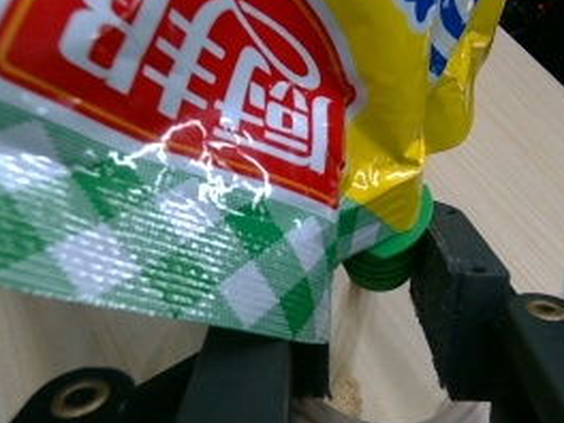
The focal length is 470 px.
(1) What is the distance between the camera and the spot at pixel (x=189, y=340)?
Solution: 7 inches, roughly.
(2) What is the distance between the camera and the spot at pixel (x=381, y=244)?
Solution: 4 inches, roughly.
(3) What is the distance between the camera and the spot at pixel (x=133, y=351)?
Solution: 7 inches, roughly.
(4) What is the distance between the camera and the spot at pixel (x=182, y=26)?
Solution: 3 inches, roughly.
